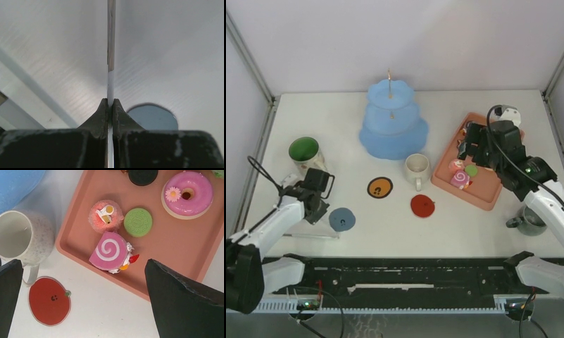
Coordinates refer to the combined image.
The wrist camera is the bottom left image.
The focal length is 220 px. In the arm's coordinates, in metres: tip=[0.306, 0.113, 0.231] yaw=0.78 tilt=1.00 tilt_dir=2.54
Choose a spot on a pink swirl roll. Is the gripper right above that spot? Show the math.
Pink swirl roll: at (108, 250)
Spot straight below the gripper: (119, 259)
Gap right in the picture ≈ -0.016 m
Gap up in the picture ≈ 0.012 m
Picture right, in the arm's axes = (cos(yaw), sin(yaw)) = (cos(0.78), sin(0.78)) = (0.711, 0.703)
Picture up, in the arm's axes = (-sin(yaw), cos(yaw)) = (-0.703, 0.711)
Move = gap right × picture right + gap up × picture up = -0.016 × (0.711, 0.703) + 0.012 × (-0.703, 0.711) = (-0.020, -0.003) m
Goal = tip + move = (0.306, 0.113) + (-0.020, -0.003) = (0.286, 0.110) m
Length of the move = √((-0.020)² + (-0.003)²) = 0.02022 m
Lined up (within 0.02 m)? 0.02022 ≥ 0.02, so no
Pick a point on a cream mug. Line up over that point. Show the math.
Cream mug: at (14, 236)
Spot straight below the gripper: (119, 259)
Gap right in the picture ≈ -0.178 m
Gap up in the picture ≈ 0.038 m
Picture right, in the arm's axes = (cos(yaw), sin(yaw)) = (cos(0.78), sin(0.78)) = (0.711, 0.703)
Picture up, in the arm's axes = (-sin(yaw), cos(yaw)) = (-0.703, 0.711)
Move = gap right × picture right + gap up × picture up = -0.178 × (0.711, 0.703) + 0.038 × (-0.703, 0.711) = (-0.153, -0.098) m
Goal = tip + move = (0.306, 0.113) + (-0.153, -0.098) = (0.153, 0.015) m
Length of the move = √((-0.153)² + (-0.098)²) = 0.182 m
Lined up to begin with (within 0.02 m)? 0.182 ≥ 0.02, so no
